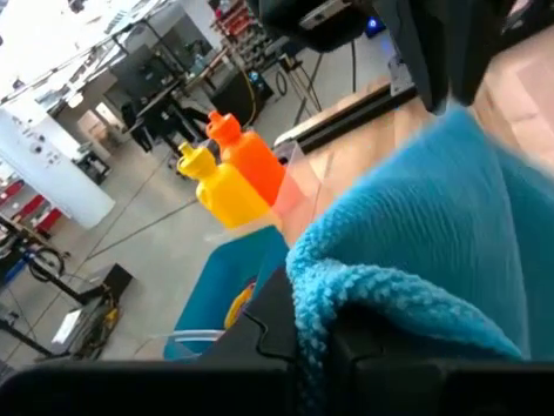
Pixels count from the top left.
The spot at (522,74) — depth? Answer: The spot at (522,74) sits about 20.4 in away.
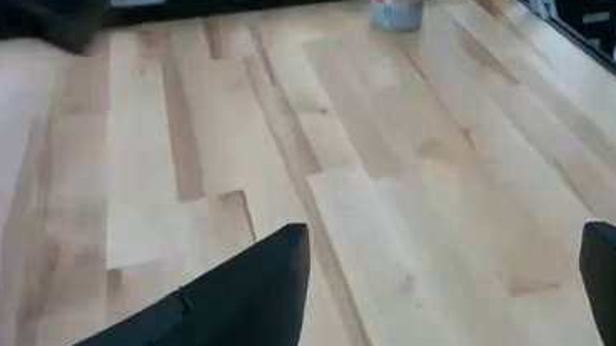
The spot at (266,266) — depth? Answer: The spot at (266,266) sits about 3.4 in away.
